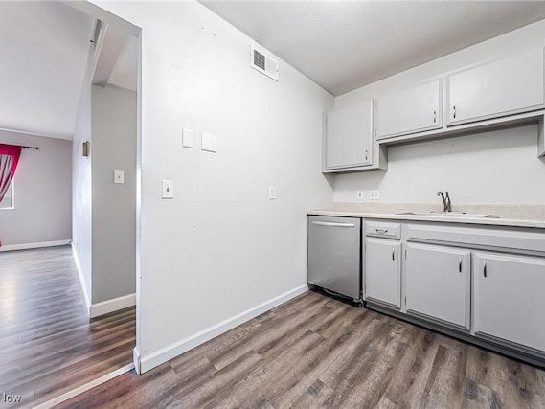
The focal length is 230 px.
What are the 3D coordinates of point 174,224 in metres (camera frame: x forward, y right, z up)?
(1.52, -0.64, -0.13)

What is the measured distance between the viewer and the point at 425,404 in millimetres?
1130

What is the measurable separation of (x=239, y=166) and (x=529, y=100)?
2.11 meters

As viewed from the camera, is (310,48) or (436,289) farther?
(310,48)

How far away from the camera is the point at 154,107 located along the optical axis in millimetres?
1417

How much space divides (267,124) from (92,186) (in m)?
1.71

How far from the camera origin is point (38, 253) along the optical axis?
4.55m

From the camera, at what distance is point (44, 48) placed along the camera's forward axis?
2184 mm

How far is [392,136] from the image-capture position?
224 centimetres

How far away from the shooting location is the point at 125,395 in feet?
3.93

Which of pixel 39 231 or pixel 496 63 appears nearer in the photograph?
pixel 496 63

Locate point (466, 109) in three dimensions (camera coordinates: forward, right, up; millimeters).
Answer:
(1828, 1556, 759)

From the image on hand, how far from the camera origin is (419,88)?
6.77 feet

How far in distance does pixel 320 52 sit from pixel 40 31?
241 cm

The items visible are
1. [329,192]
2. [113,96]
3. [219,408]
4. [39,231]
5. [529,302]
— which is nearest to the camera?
[219,408]

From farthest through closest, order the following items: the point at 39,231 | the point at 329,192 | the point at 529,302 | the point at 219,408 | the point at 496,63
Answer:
1. the point at 39,231
2. the point at 329,192
3. the point at 496,63
4. the point at 529,302
5. the point at 219,408

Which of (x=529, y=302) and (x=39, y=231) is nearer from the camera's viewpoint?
(x=529, y=302)

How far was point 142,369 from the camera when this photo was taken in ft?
4.45

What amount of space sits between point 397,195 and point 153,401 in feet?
8.49

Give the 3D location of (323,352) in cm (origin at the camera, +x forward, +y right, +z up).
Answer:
(154, 34, -99)

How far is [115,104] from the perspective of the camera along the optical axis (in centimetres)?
224

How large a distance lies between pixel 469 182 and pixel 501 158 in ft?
0.90

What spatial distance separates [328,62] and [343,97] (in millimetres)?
748
